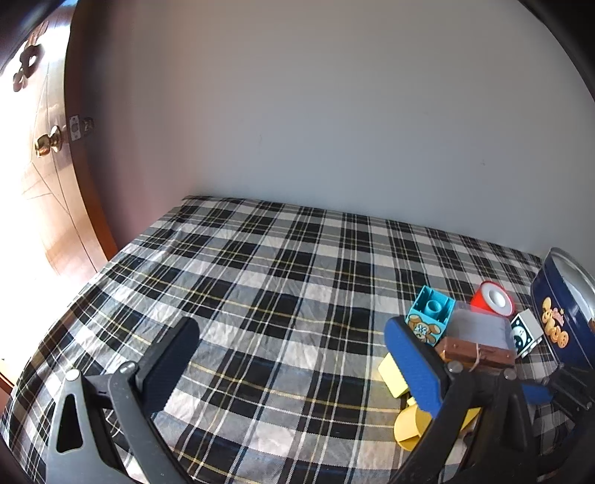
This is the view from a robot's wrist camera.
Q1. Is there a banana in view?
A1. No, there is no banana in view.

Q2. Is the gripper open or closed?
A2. It is open.

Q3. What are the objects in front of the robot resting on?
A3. They are resting on a surface covered with a black and white plaid cloth.

Q4. Estimate the camera's range to the point at (455, 369).
A4. around 6.0 cm

